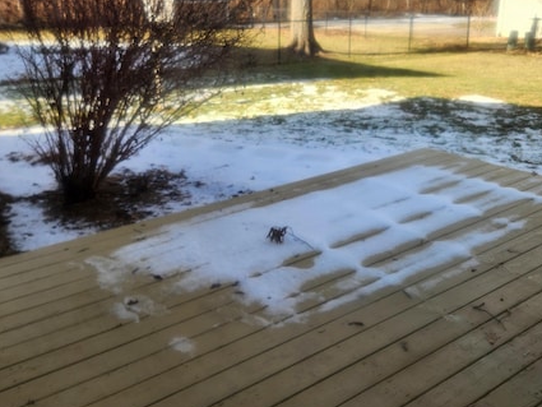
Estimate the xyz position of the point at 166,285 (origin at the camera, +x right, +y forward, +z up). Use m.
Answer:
(-0.45, 2.16, -0.35)

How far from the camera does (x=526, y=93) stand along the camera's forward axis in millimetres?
8097

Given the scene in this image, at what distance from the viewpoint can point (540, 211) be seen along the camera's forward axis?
2.88 metres

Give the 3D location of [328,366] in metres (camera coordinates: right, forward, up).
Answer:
(0.18, 1.65, -0.52)

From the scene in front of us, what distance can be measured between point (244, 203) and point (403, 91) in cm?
625

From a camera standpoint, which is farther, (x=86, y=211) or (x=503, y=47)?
(x=503, y=47)

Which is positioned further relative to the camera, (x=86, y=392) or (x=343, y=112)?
(x=343, y=112)

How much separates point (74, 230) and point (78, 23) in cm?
137

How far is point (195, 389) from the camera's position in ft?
5.09

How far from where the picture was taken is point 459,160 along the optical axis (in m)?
3.81

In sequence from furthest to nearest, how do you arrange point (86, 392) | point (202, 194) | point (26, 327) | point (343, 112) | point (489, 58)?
point (489, 58) → point (343, 112) → point (202, 194) → point (26, 327) → point (86, 392)

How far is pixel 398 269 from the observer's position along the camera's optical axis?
2.24 m

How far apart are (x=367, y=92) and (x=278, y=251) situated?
661 cm

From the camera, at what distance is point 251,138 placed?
18.8 feet

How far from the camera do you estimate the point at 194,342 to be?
1.78 m

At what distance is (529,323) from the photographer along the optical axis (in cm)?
187

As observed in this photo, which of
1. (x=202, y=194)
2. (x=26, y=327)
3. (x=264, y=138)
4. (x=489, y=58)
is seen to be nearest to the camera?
(x=26, y=327)

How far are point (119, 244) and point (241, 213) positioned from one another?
70 centimetres

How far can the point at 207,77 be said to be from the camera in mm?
4894

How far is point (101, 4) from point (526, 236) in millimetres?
2888

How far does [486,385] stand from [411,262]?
31.3 inches

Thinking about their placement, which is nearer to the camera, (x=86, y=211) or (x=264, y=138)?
(x=86, y=211)

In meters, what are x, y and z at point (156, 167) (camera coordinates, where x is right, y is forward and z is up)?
(-1.09, 4.76, 0.34)
